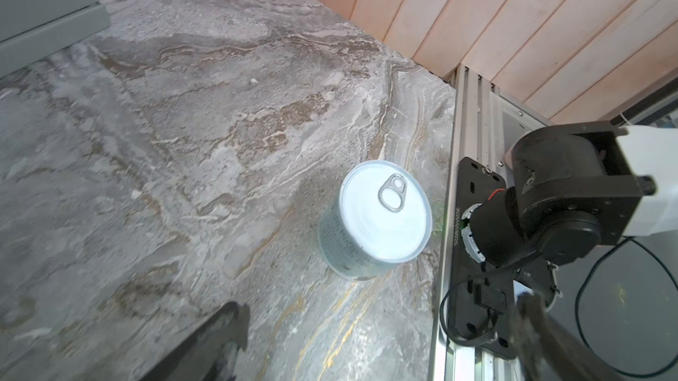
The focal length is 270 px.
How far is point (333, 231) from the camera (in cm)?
19.7
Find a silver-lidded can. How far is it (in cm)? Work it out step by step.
Pixel: (377, 217)
Edges: (333, 198), (420, 252)
Apparent size = sqrt((420 - 333)^2 + (252 - 198)^2) = 102 px
Actual size: about 7.1 cm
Depth = focal length * actual size / apparent size = 270 * 7.1 / 102 = 18.8 cm
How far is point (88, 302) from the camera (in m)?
0.156
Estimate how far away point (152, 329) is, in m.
0.162
